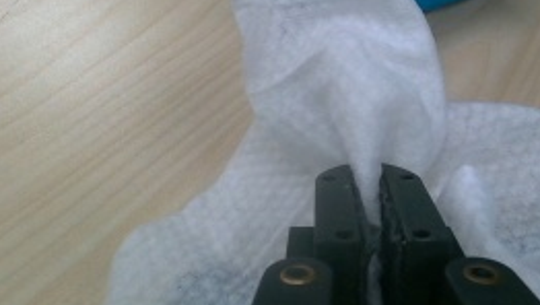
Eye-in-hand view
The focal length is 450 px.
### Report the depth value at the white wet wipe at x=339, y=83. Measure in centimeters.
~11.2 cm.

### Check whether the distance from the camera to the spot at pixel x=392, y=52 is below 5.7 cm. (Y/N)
N.

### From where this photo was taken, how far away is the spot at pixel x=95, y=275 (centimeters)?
~13.6 cm.

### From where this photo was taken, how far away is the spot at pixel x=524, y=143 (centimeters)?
~10.3 cm.

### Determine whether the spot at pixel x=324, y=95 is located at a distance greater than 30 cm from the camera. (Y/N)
N.

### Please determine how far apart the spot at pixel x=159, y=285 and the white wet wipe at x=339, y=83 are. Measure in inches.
~2.6 in.

